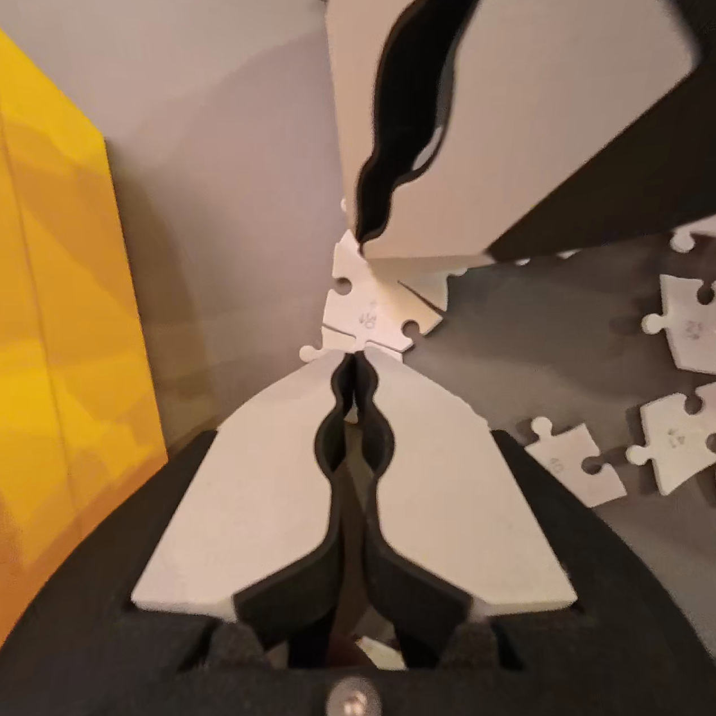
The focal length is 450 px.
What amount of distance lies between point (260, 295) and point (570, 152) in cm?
11.1

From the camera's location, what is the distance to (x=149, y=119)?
16.6 cm

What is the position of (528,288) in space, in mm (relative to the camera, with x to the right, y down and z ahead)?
(52, -20, 141)

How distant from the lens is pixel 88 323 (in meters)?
0.13

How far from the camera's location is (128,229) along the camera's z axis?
0.16 m

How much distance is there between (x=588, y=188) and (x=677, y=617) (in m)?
0.06

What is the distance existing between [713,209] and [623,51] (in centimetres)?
1.9

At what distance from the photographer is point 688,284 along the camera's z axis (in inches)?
5.17

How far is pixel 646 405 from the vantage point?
13.0 cm

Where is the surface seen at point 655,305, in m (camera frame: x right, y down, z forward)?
(0.087, -0.015, 0.135)

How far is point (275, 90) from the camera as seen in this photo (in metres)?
0.16

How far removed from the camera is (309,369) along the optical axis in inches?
4.51

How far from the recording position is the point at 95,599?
61 millimetres

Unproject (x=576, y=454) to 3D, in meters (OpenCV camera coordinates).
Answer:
(0.064, 0.029, 0.132)

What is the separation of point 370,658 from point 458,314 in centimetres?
11.1

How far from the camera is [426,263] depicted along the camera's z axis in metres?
0.11
